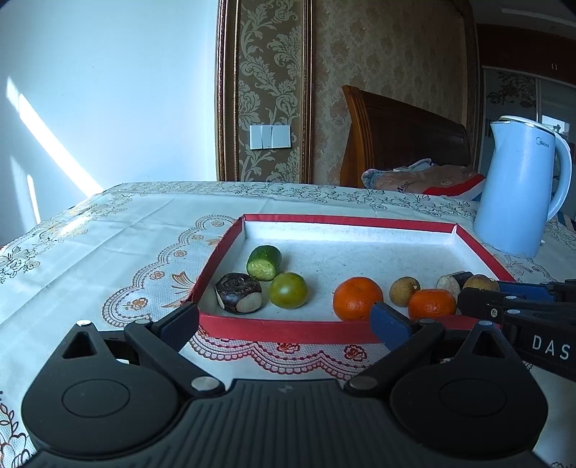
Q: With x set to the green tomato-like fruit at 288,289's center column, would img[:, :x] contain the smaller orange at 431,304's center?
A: No.
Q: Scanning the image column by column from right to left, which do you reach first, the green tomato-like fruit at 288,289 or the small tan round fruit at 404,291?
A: The small tan round fruit.
